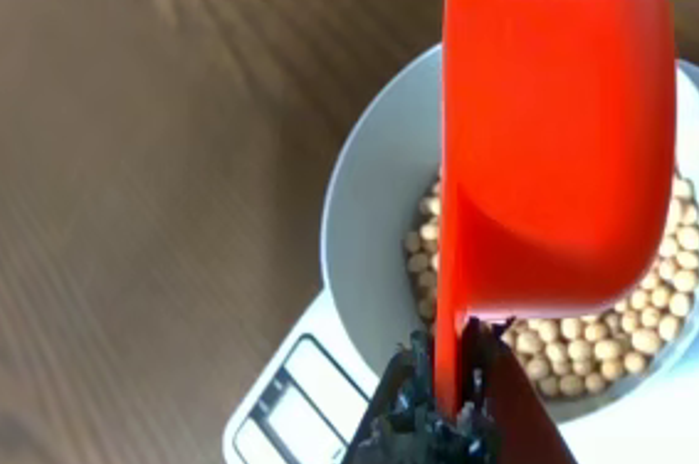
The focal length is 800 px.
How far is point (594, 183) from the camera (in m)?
0.090
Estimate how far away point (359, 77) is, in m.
0.374
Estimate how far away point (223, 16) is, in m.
0.431
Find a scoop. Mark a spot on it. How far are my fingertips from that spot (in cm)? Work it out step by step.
Where the fingertips would meet: at (427, 421), depth ≈ 9.5 cm
Scoop: at (554, 8), depth ≈ 9.5 cm
Ahead = object depth − fingertip depth = 9.5 − 9.5 = 0.0 cm
Right of the fingertips ≈ 1.5 cm
Down from the fingertips ≈ -4.9 cm
Total distance = √(ahead² + right² + down²) = √(0.0² + 1.5² + (-4.9)²) = 5.1 cm
